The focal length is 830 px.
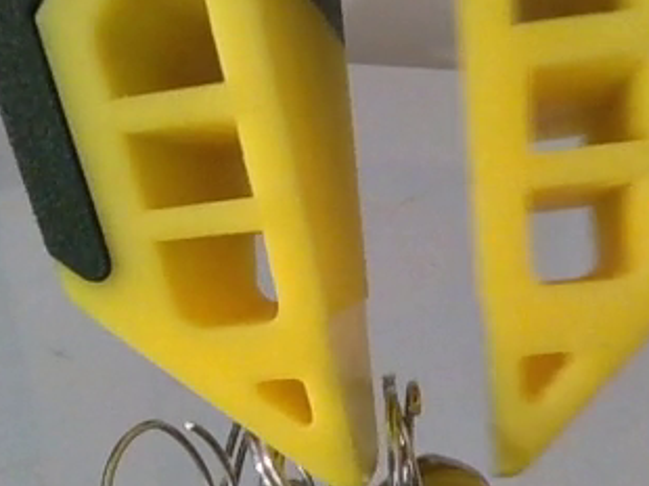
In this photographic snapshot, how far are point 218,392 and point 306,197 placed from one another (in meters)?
0.02

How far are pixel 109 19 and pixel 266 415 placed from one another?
0.132 ft

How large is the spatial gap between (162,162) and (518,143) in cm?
3.3

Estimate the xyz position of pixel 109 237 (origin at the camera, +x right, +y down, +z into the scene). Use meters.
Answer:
(-0.020, 0.000, 0.079)

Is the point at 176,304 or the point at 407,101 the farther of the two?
the point at 407,101

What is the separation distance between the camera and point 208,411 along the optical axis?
32.3cm

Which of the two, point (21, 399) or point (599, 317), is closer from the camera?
point (599, 317)

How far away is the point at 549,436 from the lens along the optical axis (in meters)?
0.08

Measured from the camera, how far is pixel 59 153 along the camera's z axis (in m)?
0.08

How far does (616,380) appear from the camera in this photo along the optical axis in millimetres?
353

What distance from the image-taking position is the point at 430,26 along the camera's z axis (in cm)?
68.4

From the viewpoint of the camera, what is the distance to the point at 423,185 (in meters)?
0.48

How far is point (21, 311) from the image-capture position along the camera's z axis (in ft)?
1.20

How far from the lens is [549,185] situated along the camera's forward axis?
0.07 m

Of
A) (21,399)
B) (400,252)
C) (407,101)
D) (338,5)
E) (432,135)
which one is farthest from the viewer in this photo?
(407,101)

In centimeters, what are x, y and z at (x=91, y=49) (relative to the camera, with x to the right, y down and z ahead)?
(-2.0, -1.7, 7.2)

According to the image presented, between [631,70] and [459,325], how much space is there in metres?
0.32
